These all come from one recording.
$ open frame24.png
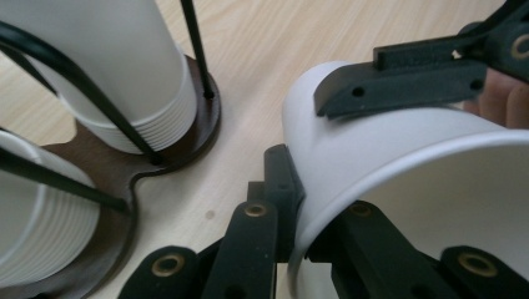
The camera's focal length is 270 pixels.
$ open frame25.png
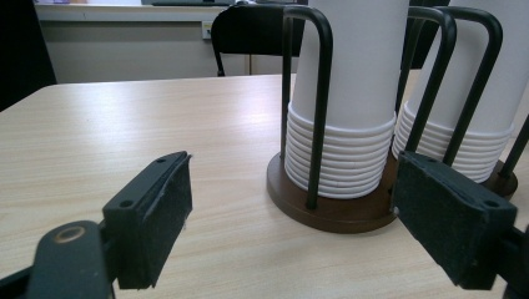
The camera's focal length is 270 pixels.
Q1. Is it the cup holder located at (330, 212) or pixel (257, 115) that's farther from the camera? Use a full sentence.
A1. In terms of distance to the camera, between the cup holder located at (330, 212) and pixel (257, 115) the larger belongs to pixel (257, 115).

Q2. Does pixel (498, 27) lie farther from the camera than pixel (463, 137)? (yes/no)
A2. no

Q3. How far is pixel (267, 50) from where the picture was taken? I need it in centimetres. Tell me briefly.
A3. The camera sees pixel (267, 50) at a depth of 101.5 cm.

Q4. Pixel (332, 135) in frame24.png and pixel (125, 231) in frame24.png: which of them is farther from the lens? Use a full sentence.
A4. Of pixel (332, 135) in frame24.png and pixel (125, 231) in frame24.png, the one with the larger depth is pixel (125, 231) in frame24.png.

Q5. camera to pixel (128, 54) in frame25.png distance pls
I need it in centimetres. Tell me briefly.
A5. The depth of pixel (128, 54) in frame25.png is 137.8 cm.

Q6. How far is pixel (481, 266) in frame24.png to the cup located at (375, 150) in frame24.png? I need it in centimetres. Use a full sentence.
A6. The cup located at (375, 150) in frame24.png lies at a distance from pixel (481, 266) in frame24.png of about 3.1 cm.

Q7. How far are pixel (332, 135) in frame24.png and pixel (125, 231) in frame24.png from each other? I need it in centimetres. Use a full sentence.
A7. Measured in 3D, the distance from pixel (332, 135) in frame24.png to pixel (125, 231) in frame24.png is 15.6 cm.

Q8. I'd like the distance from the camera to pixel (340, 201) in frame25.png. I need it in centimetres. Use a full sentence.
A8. Seen from the camera, pixel (340, 201) in frame25.png lies at a depth of 19.0 cm.

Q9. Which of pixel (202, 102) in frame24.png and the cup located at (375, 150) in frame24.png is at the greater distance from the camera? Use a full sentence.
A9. Comparing how far pixel (202, 102) in frame24.png and the cup located at (375, 150) in frame24.png are from the camera, the farther is pixel (202, 102) in frame24.png.

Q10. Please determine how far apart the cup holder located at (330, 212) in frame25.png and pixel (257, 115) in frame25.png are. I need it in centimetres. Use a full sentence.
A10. Pixel (257, 115) in frame25.png lies at a distance from the cup holder located at (330, 212) in frame25.png of about 20.4 cm.

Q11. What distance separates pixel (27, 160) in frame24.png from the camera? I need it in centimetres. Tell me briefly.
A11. The depth of pixel (27, 160) in frame24.png is 9.4 cm.

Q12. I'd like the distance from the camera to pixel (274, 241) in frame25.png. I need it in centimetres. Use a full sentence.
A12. The camera sees pixel (274, 241) in frame25.png at a depth of 17.4 cm.

